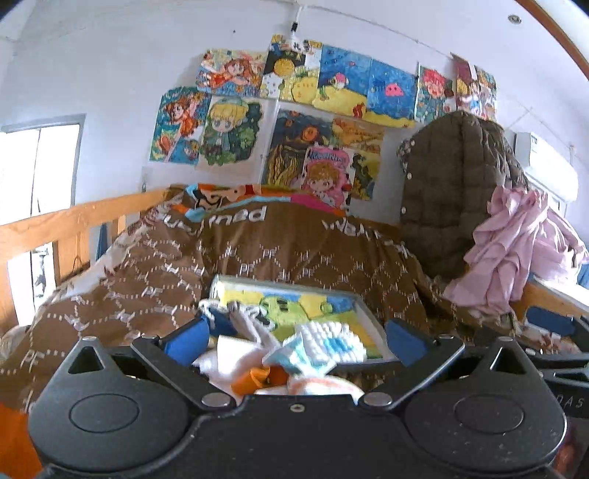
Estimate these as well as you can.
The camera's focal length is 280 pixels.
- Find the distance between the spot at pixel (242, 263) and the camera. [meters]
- Close to 0.67m.
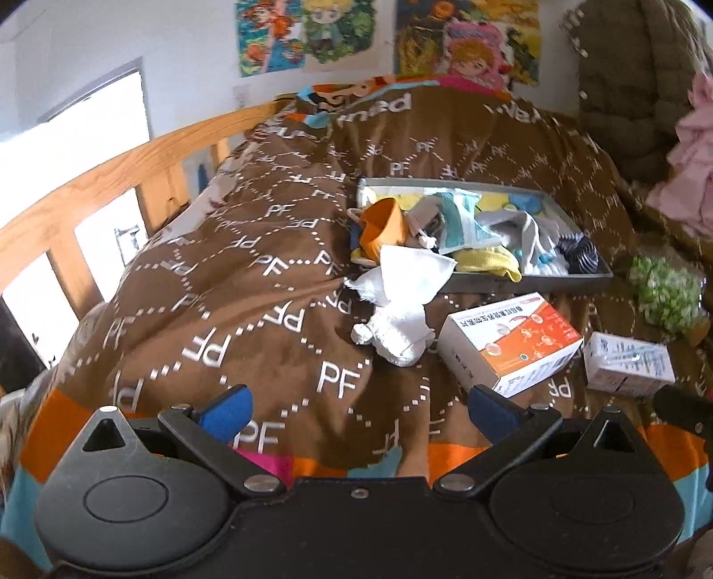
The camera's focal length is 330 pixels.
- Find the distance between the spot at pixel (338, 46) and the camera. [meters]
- Close to 0.87m.
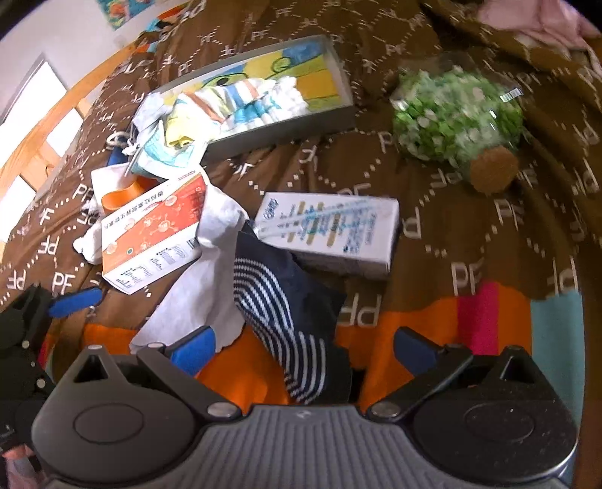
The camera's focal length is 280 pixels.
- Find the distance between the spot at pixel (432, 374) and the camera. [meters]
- Close to 0.07m.
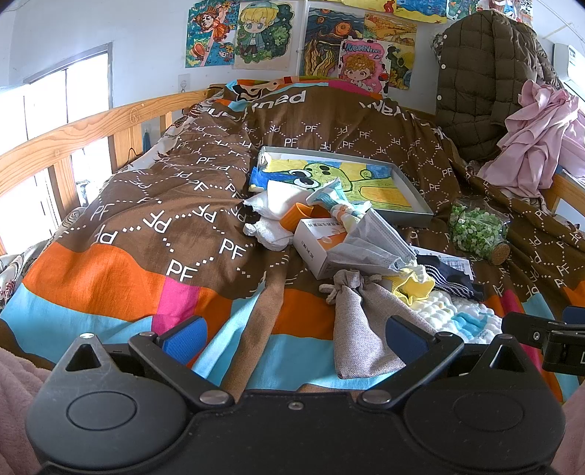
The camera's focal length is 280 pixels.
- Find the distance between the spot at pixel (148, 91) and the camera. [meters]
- Close to 1.15m.
